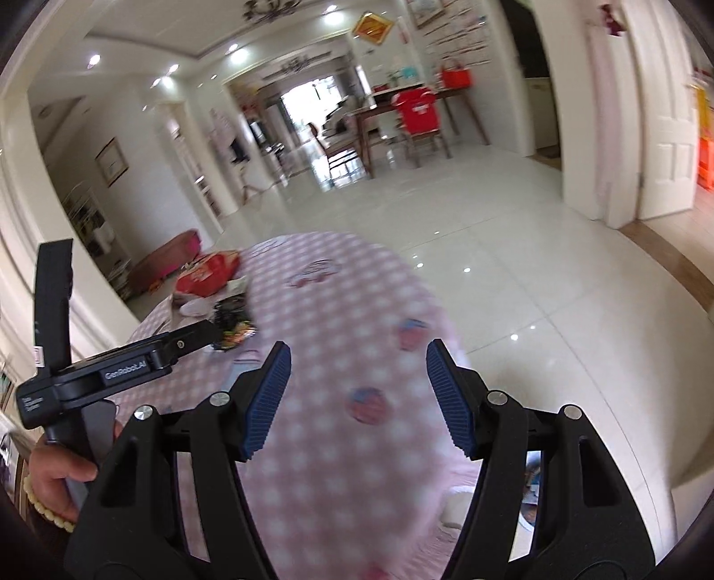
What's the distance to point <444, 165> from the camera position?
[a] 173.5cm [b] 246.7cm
[b] 246.7cm
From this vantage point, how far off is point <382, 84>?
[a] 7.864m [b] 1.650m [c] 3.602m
[c] 3.602m
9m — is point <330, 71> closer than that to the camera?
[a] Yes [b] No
[a] Yes
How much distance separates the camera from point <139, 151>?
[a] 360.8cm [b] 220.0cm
[b] 220.0cm
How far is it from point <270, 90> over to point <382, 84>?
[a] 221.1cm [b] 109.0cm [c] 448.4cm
[a] 221.1cm
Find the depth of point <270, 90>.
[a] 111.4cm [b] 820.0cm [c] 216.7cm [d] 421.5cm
[d] 421.5cm
